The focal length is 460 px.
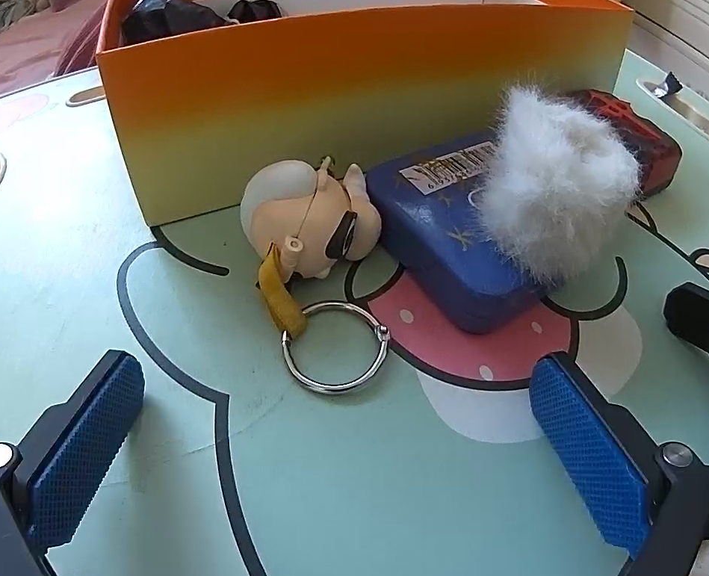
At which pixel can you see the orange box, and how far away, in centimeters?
(360, 99), 14.6 centimeters

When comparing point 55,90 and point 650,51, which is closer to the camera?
point 55,90

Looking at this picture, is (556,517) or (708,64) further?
(708,64)

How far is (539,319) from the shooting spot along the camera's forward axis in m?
0.134

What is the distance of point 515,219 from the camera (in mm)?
102

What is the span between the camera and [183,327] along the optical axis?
127mm

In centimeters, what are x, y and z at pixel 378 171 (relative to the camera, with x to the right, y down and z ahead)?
(0.8, -3.8, 14.6)

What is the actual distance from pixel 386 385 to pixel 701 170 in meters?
0.218

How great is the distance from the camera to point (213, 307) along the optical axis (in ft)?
0.434

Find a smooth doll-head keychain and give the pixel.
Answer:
(311, 215)

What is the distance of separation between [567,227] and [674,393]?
0.070 meters

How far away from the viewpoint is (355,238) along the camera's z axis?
0.131m

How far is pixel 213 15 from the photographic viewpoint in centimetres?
17.4

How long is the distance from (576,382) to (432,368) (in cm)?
4.0

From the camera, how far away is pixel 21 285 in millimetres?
131

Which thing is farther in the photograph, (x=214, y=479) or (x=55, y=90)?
(x=55, y=90)

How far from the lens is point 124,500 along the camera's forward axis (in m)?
0.093

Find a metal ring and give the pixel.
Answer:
[338,350]

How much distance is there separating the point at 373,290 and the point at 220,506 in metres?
0.076

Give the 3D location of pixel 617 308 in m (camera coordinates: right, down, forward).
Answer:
(0.088, 0.010, 0.136)

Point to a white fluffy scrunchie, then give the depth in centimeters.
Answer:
(558, 189), 10.2 centimeters

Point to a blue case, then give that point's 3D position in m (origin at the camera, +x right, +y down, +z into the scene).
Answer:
(457, 241), at (0.029, -0.012, 0.125)
